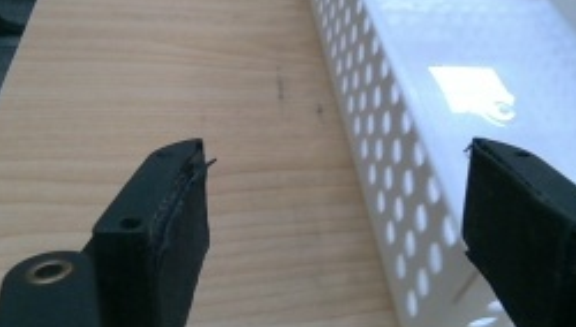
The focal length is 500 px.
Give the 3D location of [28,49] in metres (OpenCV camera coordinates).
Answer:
(-0.152, -0.067, 0.290)

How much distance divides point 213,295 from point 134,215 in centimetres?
13.6

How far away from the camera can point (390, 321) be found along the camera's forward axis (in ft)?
0.654

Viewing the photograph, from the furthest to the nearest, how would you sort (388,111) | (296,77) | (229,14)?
(229,14)
(296,77)
(388,111)

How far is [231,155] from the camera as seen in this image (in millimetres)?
249

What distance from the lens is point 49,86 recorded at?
27.1 cm

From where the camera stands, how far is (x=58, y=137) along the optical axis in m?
0.247

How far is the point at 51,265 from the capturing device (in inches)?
2.61

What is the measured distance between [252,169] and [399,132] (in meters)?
0.086

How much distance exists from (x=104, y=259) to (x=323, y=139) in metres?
0.201

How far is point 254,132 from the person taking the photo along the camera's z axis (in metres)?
0.261

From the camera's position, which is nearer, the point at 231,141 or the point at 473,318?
the point at 473,318

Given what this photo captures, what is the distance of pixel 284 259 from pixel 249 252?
0.59 inches

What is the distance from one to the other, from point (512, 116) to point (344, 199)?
0.124 m

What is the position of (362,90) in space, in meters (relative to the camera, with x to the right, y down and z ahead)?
(0.033, -0.032, 0.223)

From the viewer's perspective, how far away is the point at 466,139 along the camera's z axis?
27.2 centimetres

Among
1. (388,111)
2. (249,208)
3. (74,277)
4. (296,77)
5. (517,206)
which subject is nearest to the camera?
(74,277)

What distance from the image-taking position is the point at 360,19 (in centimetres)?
21.3

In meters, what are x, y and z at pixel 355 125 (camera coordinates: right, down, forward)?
(0.033, -0.018, 0.241)

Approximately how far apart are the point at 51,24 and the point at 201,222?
10.52 inches

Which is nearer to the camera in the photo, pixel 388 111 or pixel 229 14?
pixel 388 111

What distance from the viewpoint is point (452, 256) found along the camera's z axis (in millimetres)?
138

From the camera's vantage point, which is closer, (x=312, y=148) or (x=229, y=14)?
(x=312, y=148)
